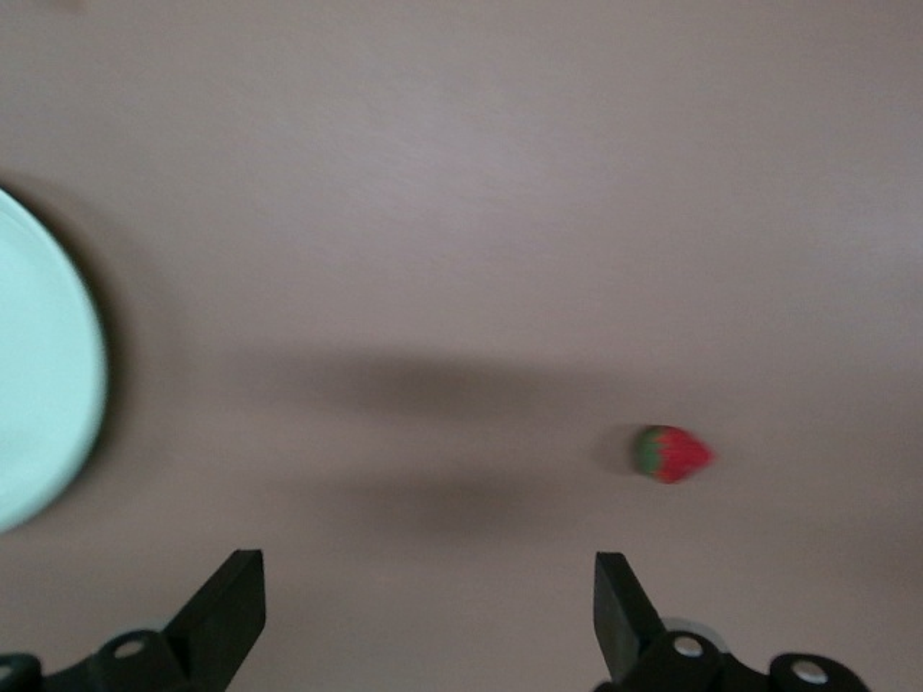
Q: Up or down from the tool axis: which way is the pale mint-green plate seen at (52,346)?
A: up
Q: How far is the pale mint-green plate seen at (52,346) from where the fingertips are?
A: ~247 millimetres
